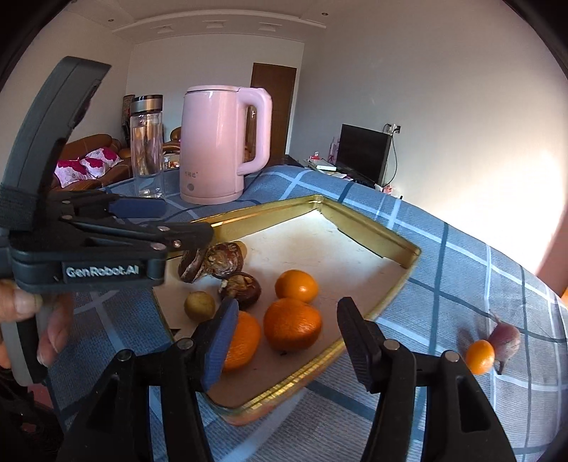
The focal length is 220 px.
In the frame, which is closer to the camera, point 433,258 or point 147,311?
point 147,311

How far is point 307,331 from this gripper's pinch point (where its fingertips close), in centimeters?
3.4

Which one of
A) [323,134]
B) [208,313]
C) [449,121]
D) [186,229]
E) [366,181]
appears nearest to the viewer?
[186,229]

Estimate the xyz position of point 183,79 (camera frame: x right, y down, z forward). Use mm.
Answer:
(-1916, -3062, 2846)

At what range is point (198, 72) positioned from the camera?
286.6 cm

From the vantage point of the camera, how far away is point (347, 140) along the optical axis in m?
1.98

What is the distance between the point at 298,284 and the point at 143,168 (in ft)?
1.12

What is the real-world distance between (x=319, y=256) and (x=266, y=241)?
0.07 m

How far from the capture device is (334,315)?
206mm

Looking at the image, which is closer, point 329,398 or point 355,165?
point 329,398

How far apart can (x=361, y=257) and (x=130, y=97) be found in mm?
4644

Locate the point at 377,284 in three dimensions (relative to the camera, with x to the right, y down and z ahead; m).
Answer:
(0.112, 0.049, 0.250)

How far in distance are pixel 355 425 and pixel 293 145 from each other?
443.9 centimetres

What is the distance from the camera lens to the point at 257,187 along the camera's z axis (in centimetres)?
44.0

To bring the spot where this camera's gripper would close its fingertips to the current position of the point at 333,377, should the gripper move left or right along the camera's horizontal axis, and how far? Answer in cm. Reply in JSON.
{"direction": "right", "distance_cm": 3.8}

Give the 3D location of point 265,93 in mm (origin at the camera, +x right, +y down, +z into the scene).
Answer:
(-37, -260, 310)

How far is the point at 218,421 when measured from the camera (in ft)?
0.36

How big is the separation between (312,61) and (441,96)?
9.729 ft

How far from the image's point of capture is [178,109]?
316.4 cm

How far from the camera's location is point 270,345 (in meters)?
0.17

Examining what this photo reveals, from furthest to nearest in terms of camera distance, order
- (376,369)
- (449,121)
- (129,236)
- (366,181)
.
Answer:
(366,181) > (449,121) > (129,236) > (376,369)

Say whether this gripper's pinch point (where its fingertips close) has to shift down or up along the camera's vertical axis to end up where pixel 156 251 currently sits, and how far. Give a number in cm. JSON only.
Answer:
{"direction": "up", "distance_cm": 3.4}

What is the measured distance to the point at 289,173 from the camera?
1.491 ft

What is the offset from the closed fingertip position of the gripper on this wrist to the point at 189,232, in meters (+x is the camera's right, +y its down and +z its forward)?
(-0.063, -0.044, 0.000)

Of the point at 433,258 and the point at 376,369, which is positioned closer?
the point at 376,369

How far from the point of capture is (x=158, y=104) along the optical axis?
0.28 meters

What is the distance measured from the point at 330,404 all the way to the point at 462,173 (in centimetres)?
147.6
